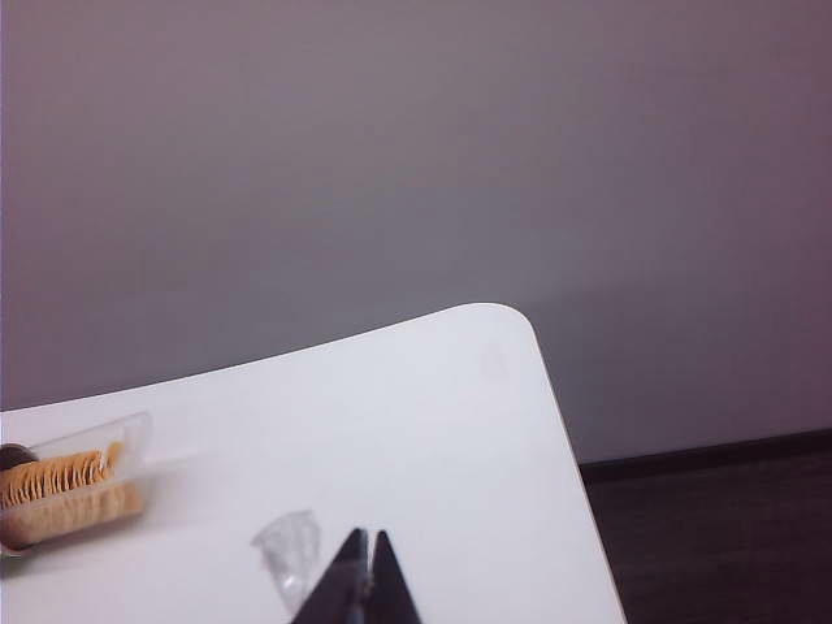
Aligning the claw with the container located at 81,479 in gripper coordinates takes 21.0 cm to the left and 20.4 cm down.
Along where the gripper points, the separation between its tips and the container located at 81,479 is 19.6 cm.
